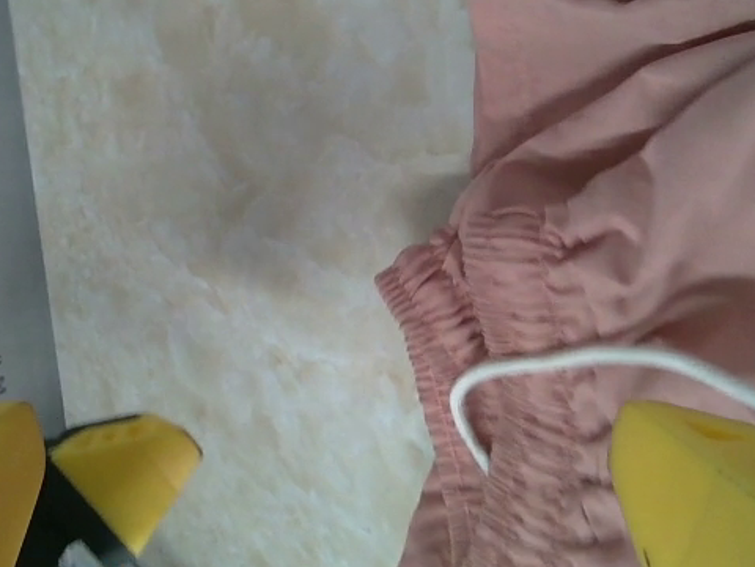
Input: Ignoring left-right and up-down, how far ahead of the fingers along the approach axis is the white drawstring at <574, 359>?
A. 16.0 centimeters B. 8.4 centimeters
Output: B. 8.4 centimeters
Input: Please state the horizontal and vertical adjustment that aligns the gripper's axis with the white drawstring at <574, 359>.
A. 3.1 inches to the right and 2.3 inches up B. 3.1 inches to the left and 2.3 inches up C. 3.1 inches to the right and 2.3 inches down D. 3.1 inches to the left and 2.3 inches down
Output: C. 3.1 inches to the right and 2.3 inches down
